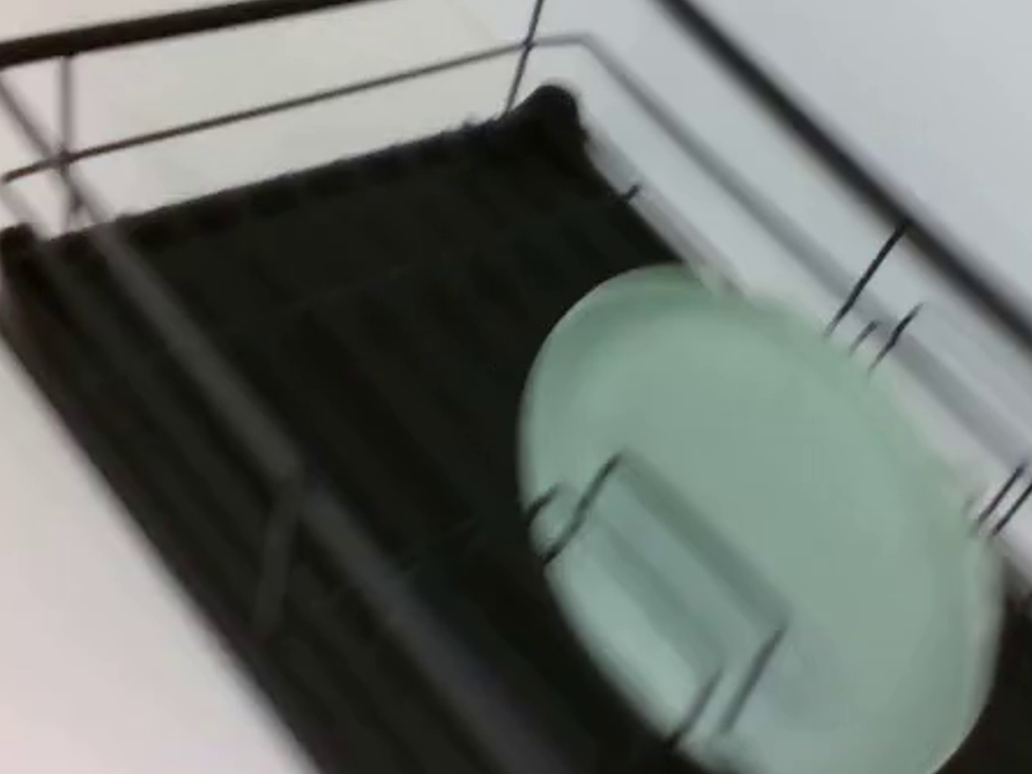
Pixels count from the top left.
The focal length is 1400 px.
teleop here, will the plate fit between the pads at 90 millimetres open? Write 1 for yes and 0 for no.
0
If I drew a straight line from the plate at (764,557) to the rack at (286,360), how long would it be?
about 215 millimetres
Can you see whether the rack or the plate is farther from the camera?
the rack
